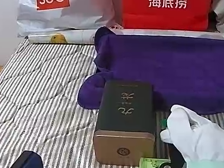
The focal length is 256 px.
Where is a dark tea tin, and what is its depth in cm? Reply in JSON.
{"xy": [125, 120], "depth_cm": 33.7}
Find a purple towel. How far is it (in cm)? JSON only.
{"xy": [180, 66], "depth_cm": 55.0}
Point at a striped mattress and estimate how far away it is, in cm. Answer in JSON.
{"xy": [55, 108], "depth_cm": 43.9}
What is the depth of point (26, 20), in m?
0.598
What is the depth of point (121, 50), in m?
0.573
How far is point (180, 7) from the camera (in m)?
0.630
